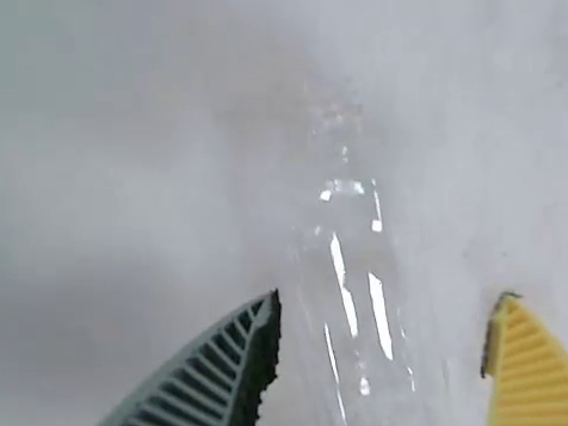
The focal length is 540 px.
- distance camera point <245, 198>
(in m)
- 0.164 metres
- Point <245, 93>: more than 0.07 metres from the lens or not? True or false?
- true
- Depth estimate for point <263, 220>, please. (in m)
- 0.166 metres
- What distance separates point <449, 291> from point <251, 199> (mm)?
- 71 millimetres
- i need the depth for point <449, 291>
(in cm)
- 17.2 centimetres
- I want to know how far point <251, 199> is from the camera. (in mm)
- 164 millimetres
